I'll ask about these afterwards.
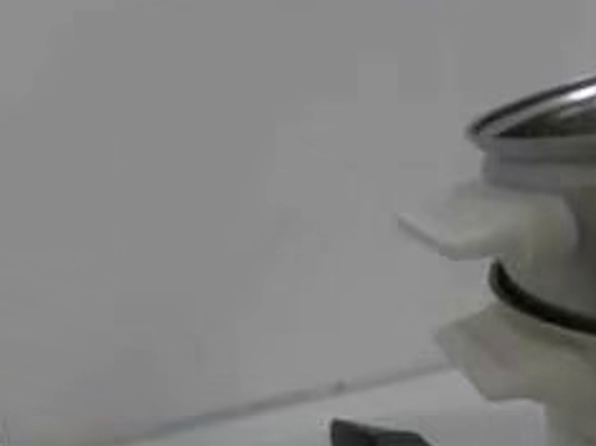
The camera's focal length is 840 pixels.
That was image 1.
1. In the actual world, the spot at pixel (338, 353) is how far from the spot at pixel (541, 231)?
40cm
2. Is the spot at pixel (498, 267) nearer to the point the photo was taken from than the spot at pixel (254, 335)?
yes
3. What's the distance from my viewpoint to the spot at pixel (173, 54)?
66cm
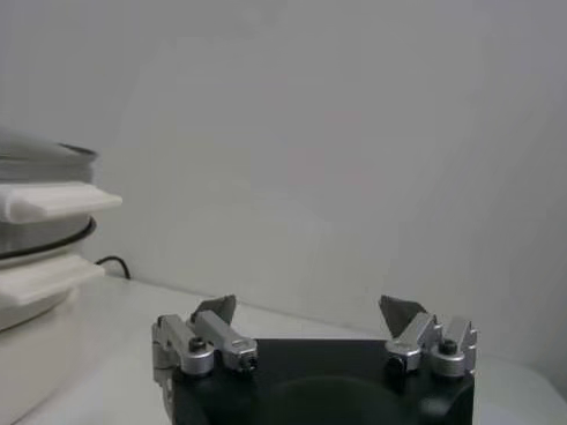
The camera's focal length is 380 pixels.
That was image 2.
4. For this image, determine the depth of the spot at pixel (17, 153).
26cm
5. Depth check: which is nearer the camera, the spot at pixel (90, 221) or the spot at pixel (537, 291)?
the spot at pixel (90, 221)
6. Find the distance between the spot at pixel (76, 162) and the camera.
32cm
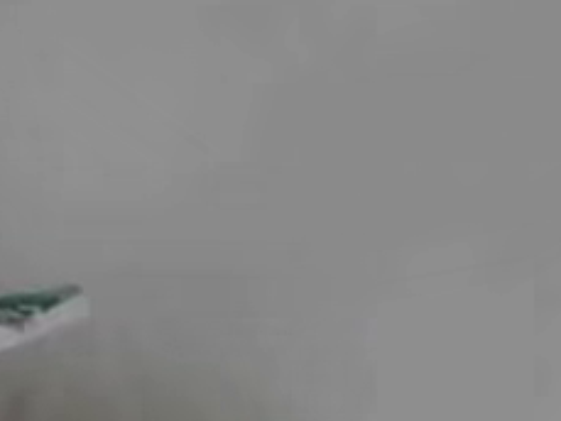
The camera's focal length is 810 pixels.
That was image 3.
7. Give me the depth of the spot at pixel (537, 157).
63cm
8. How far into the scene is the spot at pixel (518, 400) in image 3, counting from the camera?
66cm
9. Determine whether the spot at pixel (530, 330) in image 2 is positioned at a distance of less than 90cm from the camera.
yes
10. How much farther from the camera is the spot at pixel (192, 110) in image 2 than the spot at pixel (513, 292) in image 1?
20cm
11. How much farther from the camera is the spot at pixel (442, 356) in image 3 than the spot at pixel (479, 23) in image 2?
19cm
